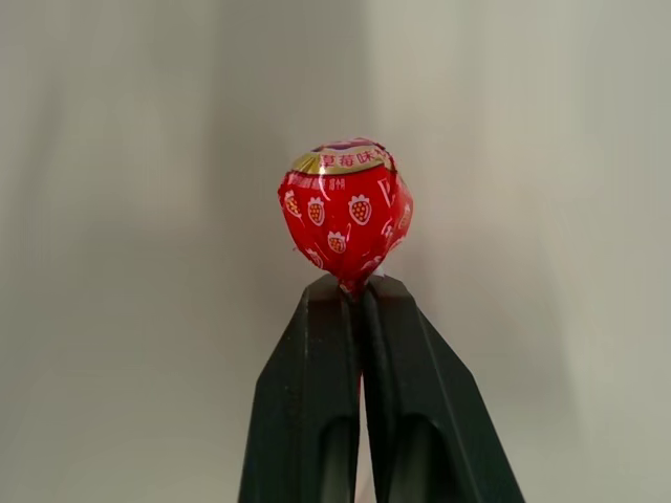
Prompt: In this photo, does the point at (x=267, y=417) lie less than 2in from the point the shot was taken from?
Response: no

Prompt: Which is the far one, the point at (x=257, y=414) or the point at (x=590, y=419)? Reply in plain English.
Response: Between the point at (x=257, y=414) and the point at (x=590, y=419), the more distant from the lens is the point at (x=590, y=419).

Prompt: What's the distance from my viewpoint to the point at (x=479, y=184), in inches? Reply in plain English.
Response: The point at (x=479, y=184) is at a depth of 4.7in.

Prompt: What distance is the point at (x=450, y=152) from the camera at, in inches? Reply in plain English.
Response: The range from the camera to the point at (x=450, y=152) is 4.7in.

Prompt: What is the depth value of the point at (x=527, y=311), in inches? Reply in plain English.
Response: The point at (x=527, y=311) is at a depth of 4.4in.

